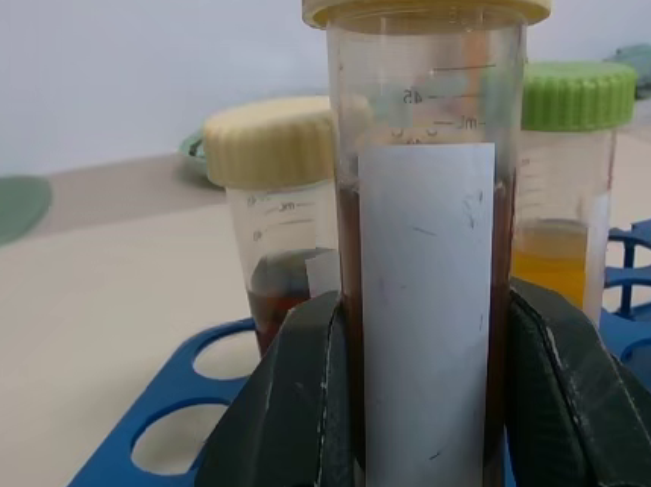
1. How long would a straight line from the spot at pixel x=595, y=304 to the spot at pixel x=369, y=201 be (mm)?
That's roughly 115 millimeters.
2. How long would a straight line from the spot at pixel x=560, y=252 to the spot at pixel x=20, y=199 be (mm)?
That's roughly 518 millimeters.
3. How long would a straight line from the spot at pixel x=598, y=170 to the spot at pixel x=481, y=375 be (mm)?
That's roughly 92 millimeters.
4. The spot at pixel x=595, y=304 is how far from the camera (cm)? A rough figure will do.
Close to 16 centimeters.
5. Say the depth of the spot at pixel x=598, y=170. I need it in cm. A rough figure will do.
Estimated at 15 centimeters.
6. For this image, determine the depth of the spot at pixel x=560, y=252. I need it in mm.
About 156 millimeters from the camera.
